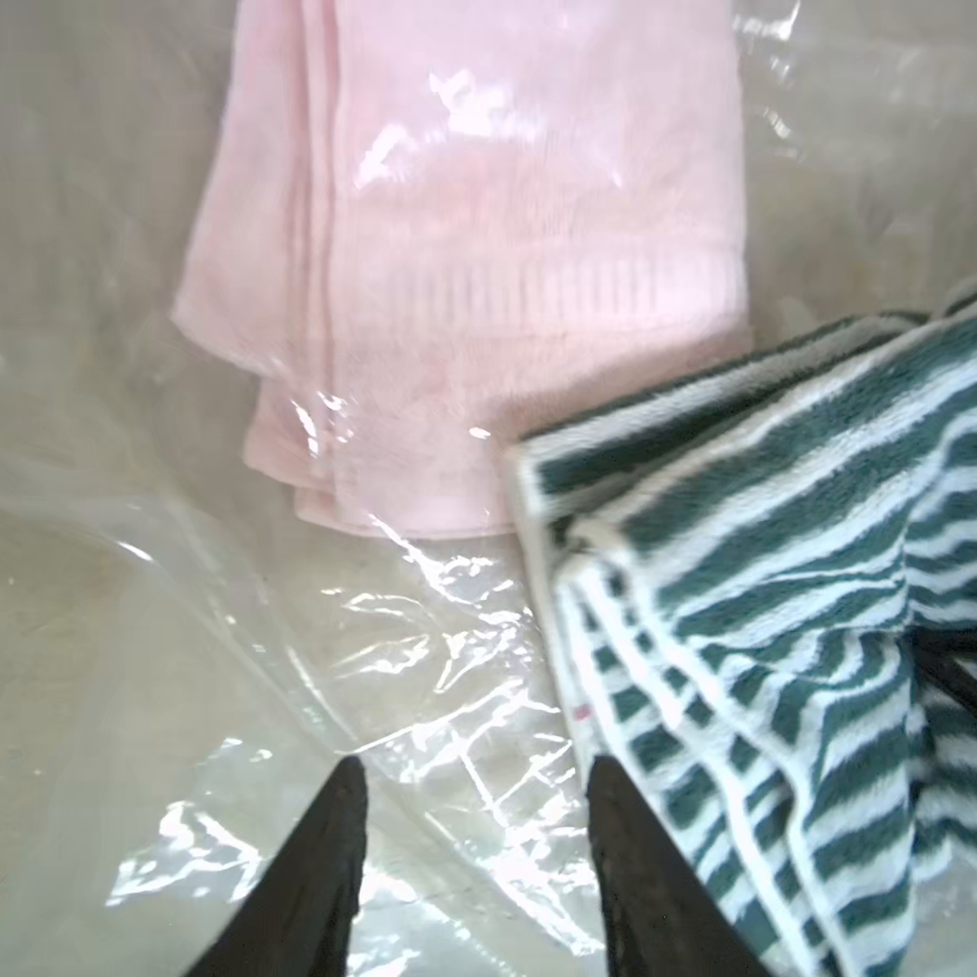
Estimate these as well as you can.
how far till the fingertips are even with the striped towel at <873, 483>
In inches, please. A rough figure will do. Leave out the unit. 3
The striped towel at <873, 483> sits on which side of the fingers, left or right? right
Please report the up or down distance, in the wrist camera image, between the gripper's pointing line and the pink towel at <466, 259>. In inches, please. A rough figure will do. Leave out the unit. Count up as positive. +3
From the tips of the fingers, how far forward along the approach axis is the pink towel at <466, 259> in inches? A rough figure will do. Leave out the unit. 4
